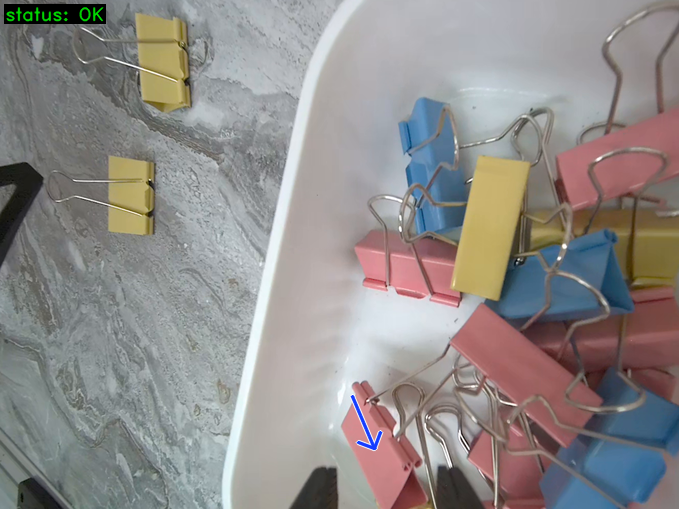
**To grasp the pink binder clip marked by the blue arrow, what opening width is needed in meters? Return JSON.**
{"answer_m": 0.024}

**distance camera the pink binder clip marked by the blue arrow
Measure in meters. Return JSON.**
{"answer_m": 0.149}

